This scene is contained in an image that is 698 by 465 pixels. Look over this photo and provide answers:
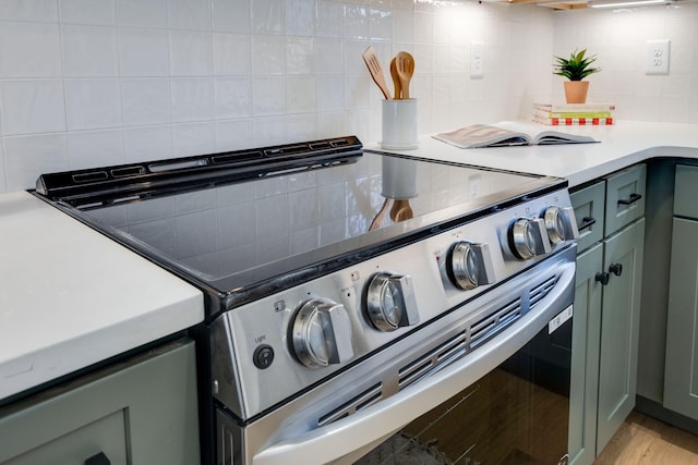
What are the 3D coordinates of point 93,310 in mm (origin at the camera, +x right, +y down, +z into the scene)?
(-243, 74, 583)

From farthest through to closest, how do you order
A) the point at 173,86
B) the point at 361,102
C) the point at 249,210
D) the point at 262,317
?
the point at 361,102 → the point at 173,86 → the point at 249,210 → the point at 262,317

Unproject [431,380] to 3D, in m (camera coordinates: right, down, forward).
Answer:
(0.11, 0.20, 0.82)

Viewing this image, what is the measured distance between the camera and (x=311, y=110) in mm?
1524

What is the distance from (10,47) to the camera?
1.03m

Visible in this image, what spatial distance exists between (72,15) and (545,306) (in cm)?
99

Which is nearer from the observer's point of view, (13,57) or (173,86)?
(13,57)

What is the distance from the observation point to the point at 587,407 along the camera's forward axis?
4.97ft

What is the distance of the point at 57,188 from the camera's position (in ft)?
3.45

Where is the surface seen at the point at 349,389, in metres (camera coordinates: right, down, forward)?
(0.00, 0.19, 0.75)

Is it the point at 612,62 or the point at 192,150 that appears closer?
the point at 192,150

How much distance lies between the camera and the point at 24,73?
3.43 feet

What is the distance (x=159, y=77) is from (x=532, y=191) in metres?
0.75

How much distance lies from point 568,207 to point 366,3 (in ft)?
2.60

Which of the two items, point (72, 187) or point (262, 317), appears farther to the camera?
point (72, 187)

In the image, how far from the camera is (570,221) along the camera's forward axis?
3.81ft

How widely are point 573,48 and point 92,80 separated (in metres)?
1.91

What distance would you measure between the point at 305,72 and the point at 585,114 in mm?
1112

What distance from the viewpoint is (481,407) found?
3.36 feet

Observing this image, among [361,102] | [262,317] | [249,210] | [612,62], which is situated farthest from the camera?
[612,62]

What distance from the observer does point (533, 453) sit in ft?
4.01

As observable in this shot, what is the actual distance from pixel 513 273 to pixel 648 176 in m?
0.91

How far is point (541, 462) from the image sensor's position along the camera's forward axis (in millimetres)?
1251
